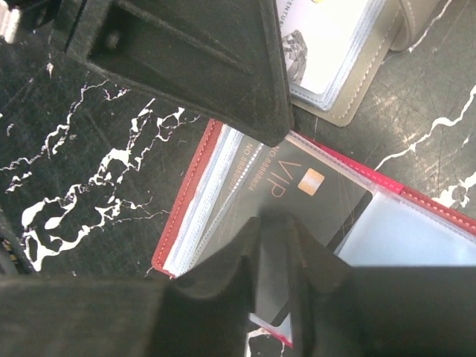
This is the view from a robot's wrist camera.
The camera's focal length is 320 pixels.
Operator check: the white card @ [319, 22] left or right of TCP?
right

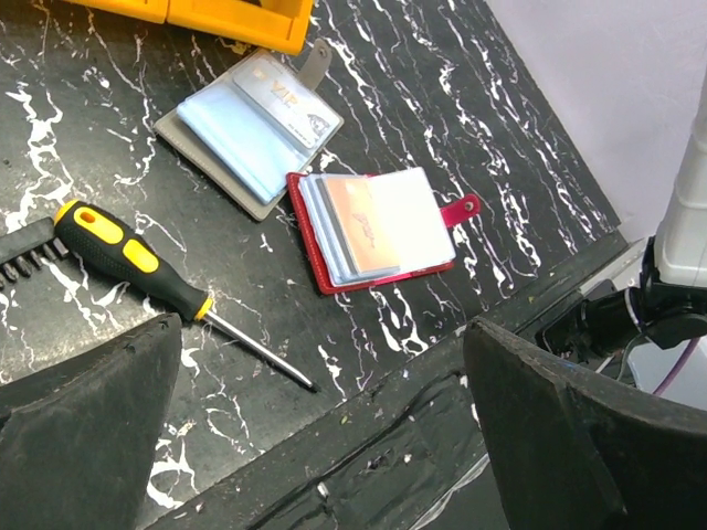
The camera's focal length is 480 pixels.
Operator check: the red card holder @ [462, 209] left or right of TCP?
right

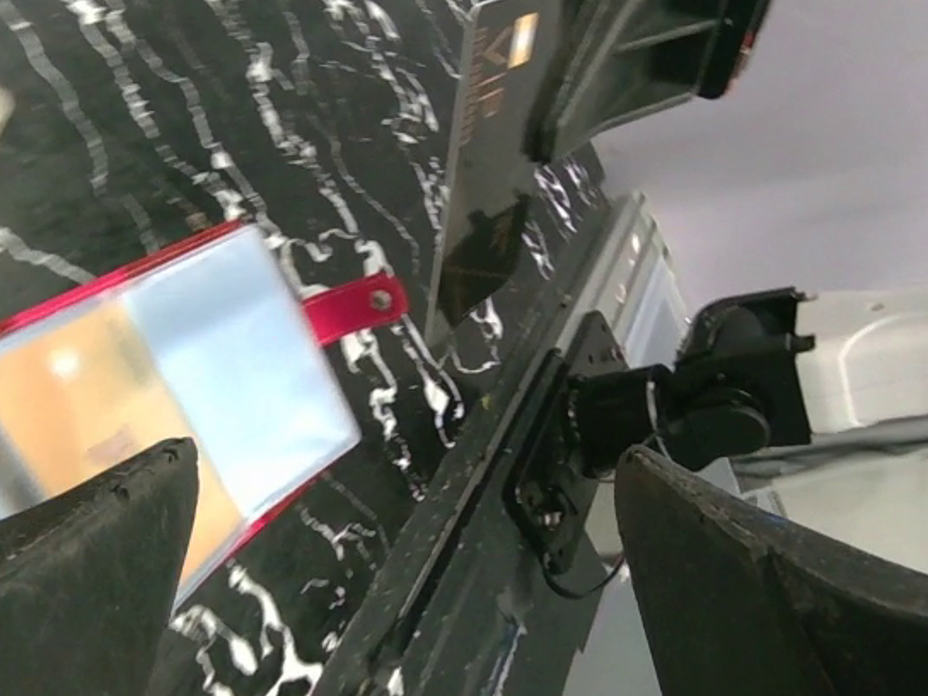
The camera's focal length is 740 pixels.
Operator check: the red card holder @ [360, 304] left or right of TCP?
left

